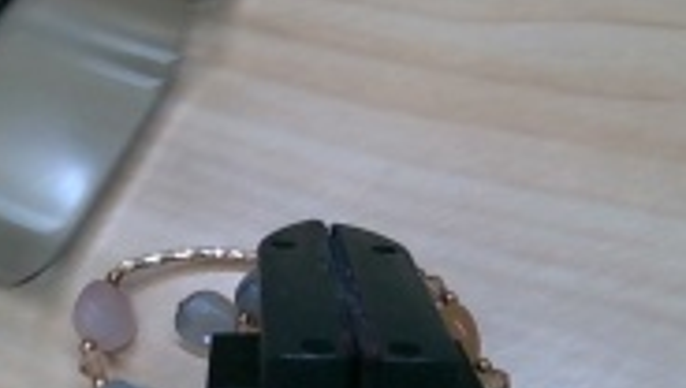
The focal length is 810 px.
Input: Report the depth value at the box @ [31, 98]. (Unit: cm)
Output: Approximately 9.7 cm.
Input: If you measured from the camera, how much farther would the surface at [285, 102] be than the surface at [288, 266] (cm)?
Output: 4.6 cm, approximately.
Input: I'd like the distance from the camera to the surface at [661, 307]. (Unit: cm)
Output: Looks like 12.2 cm.
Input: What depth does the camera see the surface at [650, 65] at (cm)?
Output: About 14.7 cm.
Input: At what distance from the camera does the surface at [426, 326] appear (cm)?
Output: That's 8.3 cm.
